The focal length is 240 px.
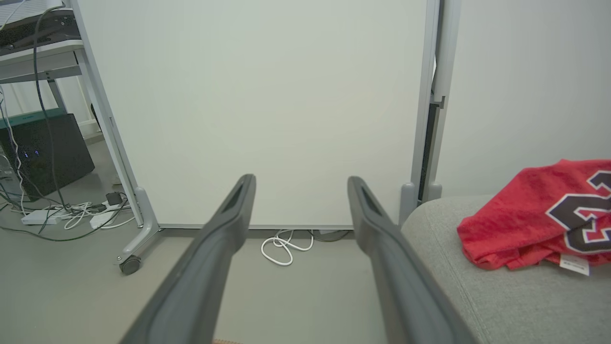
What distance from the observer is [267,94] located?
0.671 m

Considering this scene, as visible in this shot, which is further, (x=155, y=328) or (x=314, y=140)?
(x=314, y=140)

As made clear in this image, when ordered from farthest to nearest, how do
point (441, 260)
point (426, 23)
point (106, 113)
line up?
point (106, 113) > point (426, 23) > point (441, 260)

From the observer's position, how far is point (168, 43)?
64.3 centimetres

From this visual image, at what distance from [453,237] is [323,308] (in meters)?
0.427

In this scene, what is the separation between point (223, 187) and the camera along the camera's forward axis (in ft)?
2.681

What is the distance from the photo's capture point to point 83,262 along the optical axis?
85.5 cm

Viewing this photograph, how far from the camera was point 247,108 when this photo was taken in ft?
2.276

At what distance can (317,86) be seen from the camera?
0.646 metres

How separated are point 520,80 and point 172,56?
94.4cm

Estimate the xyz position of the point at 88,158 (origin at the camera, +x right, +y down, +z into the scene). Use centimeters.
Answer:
(-172.0, -10.3, 180.7)

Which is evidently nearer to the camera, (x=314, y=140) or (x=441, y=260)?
(x=441, y=260)

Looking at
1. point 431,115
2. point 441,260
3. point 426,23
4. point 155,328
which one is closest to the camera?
point 155,328

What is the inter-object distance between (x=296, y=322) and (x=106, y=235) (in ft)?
3.143

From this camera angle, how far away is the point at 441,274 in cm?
31.5

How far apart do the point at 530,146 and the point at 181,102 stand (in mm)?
1033

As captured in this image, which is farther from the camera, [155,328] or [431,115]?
[431,115]

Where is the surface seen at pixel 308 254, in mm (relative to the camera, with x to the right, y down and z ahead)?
(17, 292, 815)

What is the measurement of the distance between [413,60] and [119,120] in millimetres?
921

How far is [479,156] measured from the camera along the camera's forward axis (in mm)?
669

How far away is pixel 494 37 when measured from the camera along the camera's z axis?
0.544m

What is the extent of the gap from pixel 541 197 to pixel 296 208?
0.644 m

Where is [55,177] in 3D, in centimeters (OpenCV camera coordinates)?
(-166.8, 3.5, 149.3)
